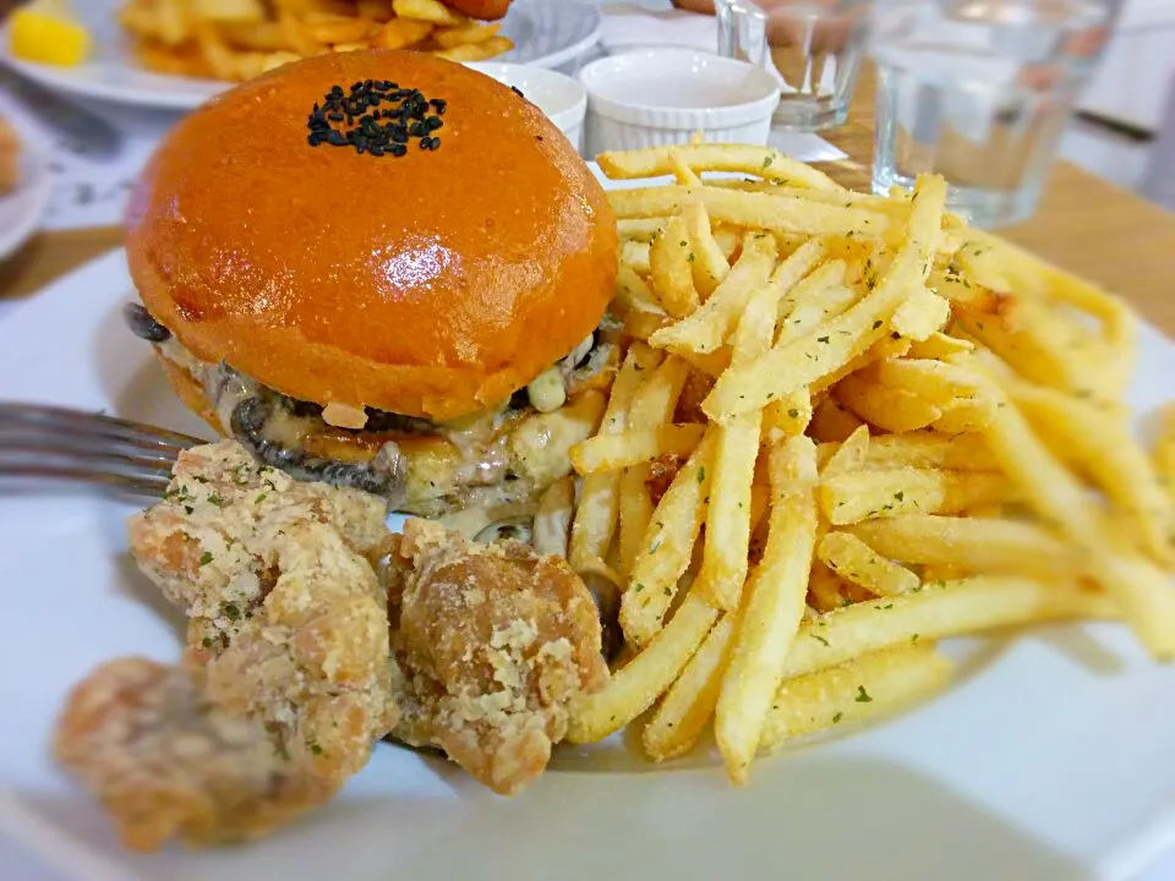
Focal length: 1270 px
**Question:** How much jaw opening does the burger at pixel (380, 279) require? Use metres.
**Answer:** It's about 0.112 m across.

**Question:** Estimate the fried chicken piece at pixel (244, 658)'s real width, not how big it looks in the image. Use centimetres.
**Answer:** Around 5.4 cm, I'd say.

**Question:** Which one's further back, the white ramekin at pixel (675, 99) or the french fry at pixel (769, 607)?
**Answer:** The white ramekin is deeper.

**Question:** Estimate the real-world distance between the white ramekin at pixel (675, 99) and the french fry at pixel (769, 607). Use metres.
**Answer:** I get 0.245 m.

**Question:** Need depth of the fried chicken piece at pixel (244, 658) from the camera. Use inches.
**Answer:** Estimated at 8.2 in.

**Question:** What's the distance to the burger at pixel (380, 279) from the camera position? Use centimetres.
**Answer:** Roughly 26.9 cm.

